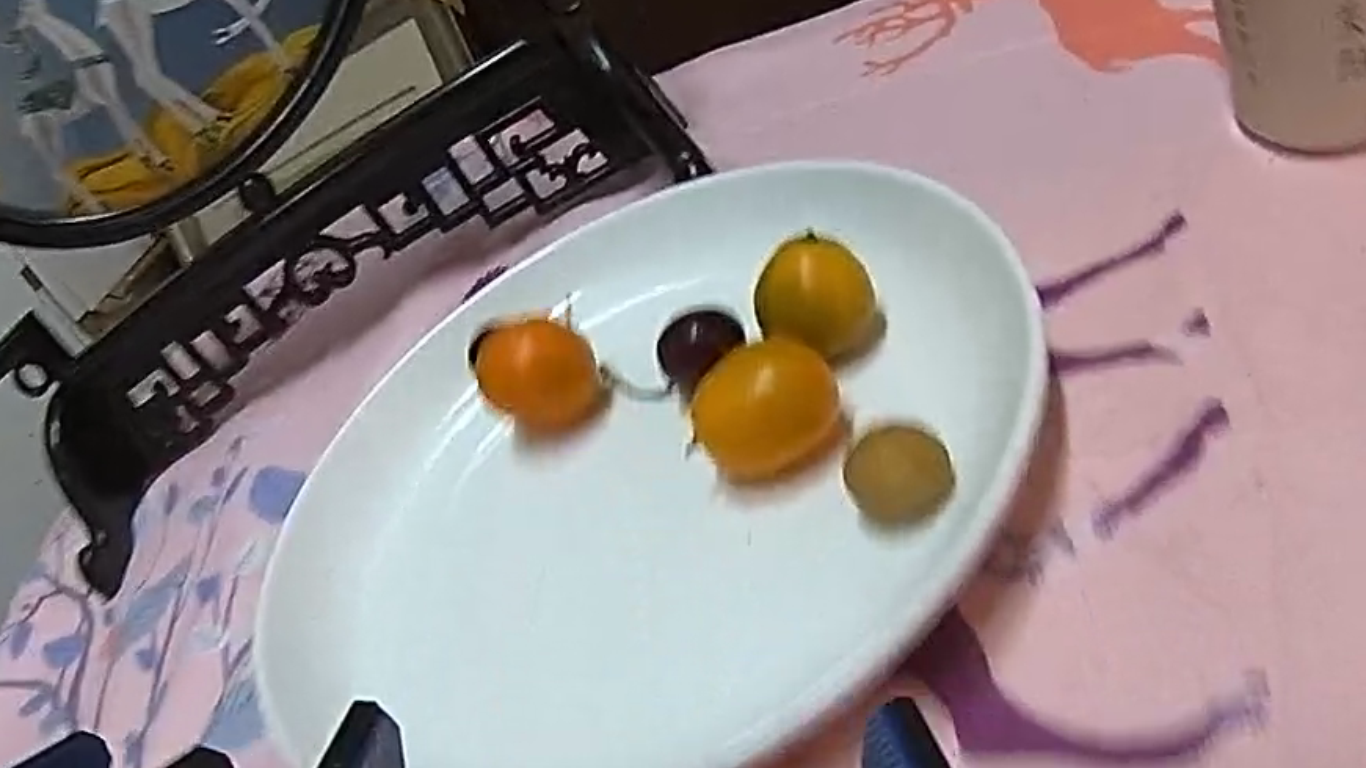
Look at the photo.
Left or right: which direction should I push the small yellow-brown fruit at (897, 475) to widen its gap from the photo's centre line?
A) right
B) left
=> A
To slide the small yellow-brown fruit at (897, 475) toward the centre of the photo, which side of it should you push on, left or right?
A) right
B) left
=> A
